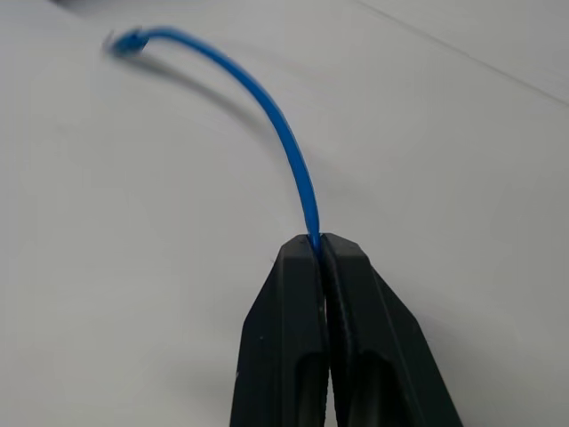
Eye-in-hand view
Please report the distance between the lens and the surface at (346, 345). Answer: about 6.4 cm
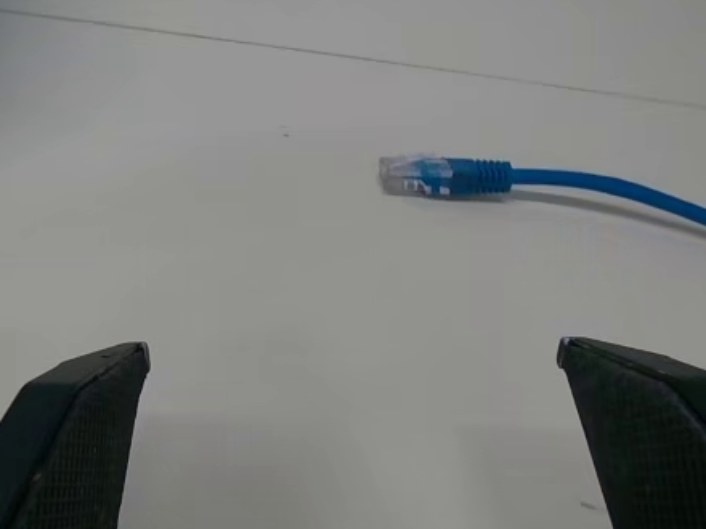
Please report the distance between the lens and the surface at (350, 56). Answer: about 28.6 cm
